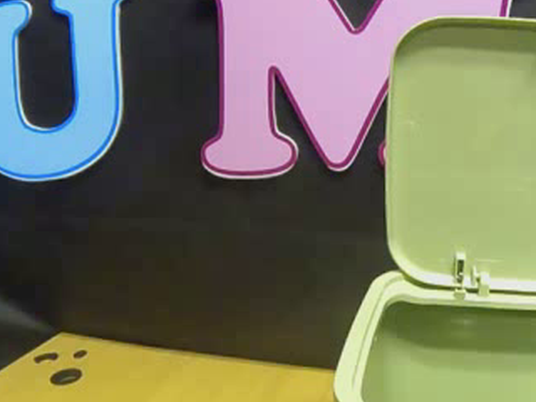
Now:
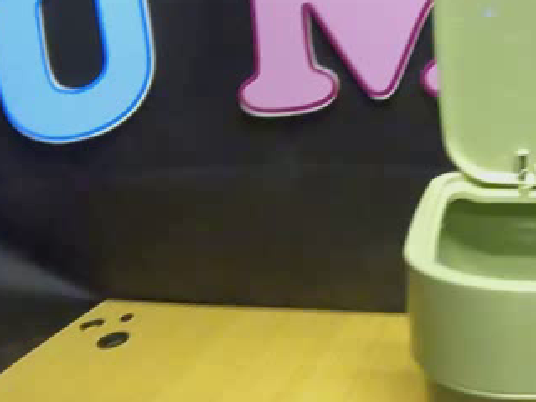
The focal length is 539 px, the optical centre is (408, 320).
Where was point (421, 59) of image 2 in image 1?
[377, 137]
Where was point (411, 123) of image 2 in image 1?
[365, 193]
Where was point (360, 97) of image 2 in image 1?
[318, 166]
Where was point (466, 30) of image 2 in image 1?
[416, 132]
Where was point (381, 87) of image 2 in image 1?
[338, 159]
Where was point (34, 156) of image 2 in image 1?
[0, 189]
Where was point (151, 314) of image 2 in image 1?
[104, 352]
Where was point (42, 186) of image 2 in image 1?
[6, 219]
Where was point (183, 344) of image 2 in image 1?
[133, 387]
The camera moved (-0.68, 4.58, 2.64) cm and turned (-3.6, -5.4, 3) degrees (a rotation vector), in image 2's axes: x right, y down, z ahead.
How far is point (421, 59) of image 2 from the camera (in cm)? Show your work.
Match in image 1: (377, 137)
Lens distortion: too large to triangulate
Estimated depth ≈ 49.0 cm
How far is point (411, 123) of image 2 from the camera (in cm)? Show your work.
Match in image 1: (365, 193)
Lens distortion: too large to triangulate
Estimated depth ≈ 54.2 cm
